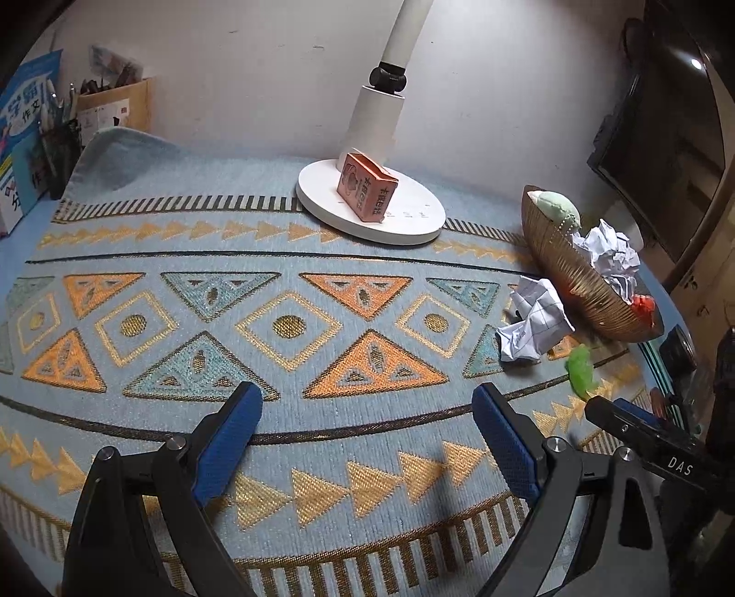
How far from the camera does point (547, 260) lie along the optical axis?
0.792ft

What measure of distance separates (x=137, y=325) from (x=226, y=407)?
9.5cm

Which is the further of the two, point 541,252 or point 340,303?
point 541,252

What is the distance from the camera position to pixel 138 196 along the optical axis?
200 millimetres

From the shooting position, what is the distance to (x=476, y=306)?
8.63 inches

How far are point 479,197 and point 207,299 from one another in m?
0.411

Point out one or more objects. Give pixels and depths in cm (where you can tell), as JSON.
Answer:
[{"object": "bowl", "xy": [574, 275], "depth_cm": 20.9}, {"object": "pen holder", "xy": [60, 147]}, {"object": "orange box", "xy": [365, 188], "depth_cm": 20.9}]

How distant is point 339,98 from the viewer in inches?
10.53

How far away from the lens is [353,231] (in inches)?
8.87

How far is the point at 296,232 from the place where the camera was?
0.219m

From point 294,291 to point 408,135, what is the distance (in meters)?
0.279

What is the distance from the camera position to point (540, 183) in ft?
1.343

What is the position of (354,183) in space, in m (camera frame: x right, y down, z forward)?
(-0.008, -0.103, 0.221)

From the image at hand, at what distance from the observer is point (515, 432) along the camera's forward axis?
7.5cm

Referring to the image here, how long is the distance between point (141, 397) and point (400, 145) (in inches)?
15.01

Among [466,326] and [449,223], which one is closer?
[466,326]

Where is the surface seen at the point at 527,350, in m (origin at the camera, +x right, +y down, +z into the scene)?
(0.112, 0.030, 0.170)

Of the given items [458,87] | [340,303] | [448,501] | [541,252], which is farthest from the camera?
[458,87]
